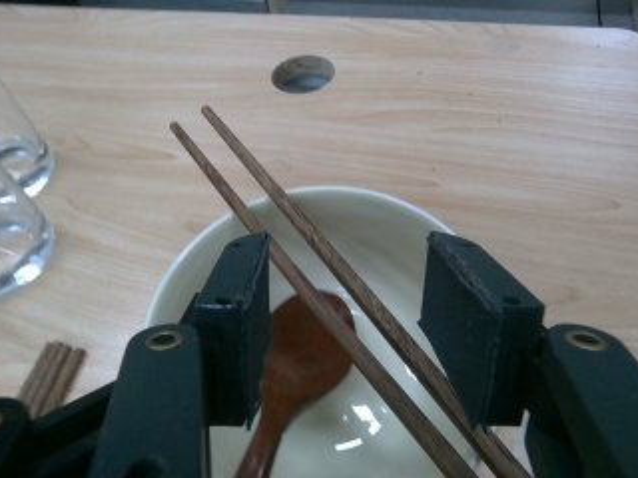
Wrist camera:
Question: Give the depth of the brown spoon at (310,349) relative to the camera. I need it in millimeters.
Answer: I'd estimate 175 mm.

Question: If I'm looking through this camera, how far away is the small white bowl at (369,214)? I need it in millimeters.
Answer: I'd say 176 mm.

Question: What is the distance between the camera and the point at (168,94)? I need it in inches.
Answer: 13.5 in.

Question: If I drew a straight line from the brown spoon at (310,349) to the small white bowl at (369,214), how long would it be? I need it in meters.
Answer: 0.060 m

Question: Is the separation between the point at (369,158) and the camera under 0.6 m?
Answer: Yes

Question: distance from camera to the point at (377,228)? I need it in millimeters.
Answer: The depth is 178 mm.

